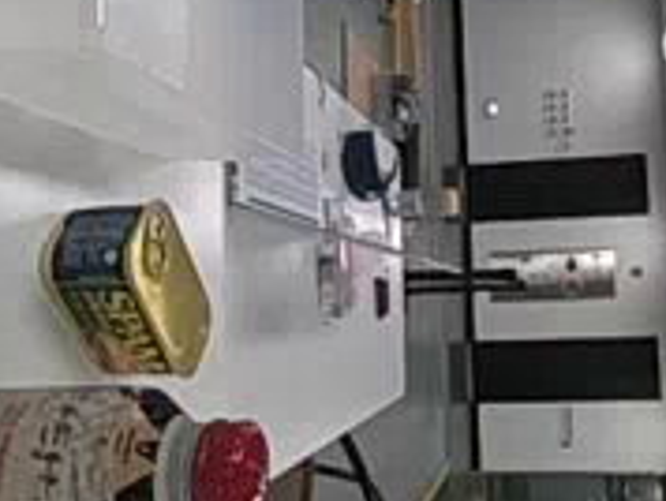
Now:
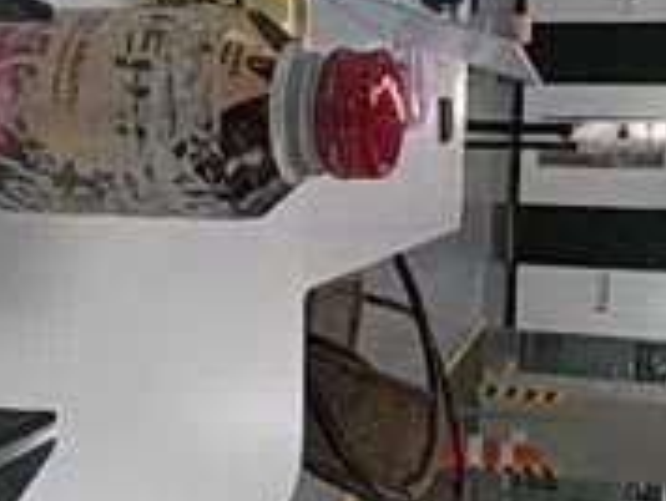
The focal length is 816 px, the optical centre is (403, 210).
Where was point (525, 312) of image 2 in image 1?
[490, 452]
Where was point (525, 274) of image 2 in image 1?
[488, 413]
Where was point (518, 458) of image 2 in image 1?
out of view
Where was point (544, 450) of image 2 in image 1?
out of view
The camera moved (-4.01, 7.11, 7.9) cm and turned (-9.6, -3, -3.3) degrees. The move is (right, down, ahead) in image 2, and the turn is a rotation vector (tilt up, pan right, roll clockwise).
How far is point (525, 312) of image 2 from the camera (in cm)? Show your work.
In image 1: (490, 452)
Lens distortion: small
Corrected for the turn = (490, 452) rotated by (9.6, 3, 3.3) degrees = (520, 316)
Disparity in x = 520 - 525 = -5 px, too small to triangulate
Estimated depth: about 844.4 cm
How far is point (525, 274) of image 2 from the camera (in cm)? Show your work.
In image 1: (488, 413)
Lens distortion: small
Corrected for the turn = (488, 413) rotated by (9.6, 3, 3.3) degrees = (521, 279)
Disparity in y = 279 - 274 = 5 px, too small to triangulate
Estimated depth: about 843.2 cm
